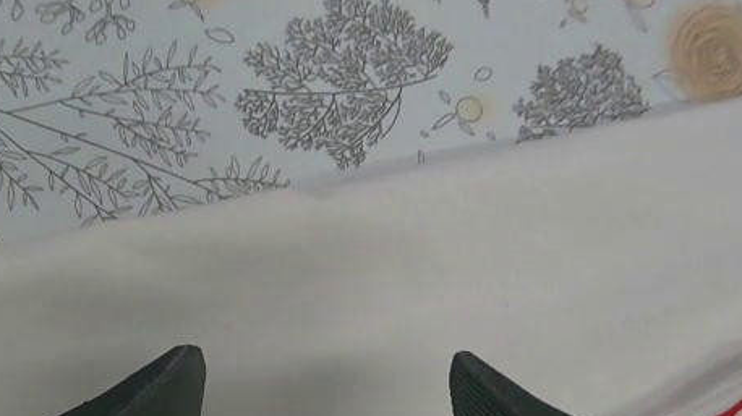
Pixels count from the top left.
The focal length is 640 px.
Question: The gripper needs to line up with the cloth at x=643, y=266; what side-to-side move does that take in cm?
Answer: 11.0 cm right

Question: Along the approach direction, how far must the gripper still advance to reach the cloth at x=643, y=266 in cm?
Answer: 6.4 cm

